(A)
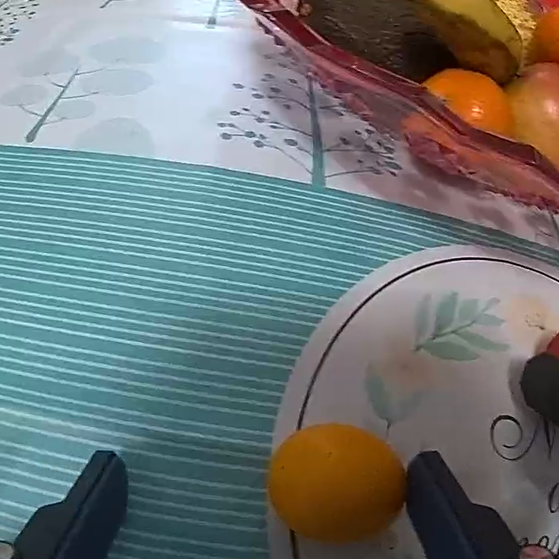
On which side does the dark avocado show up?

right

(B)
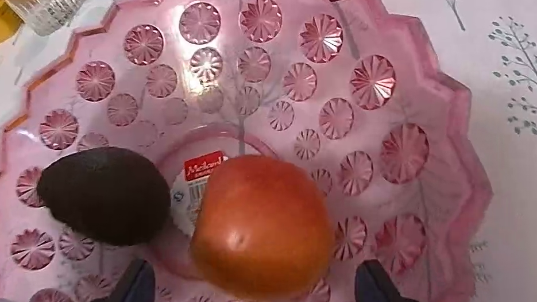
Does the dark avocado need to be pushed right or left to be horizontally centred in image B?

right

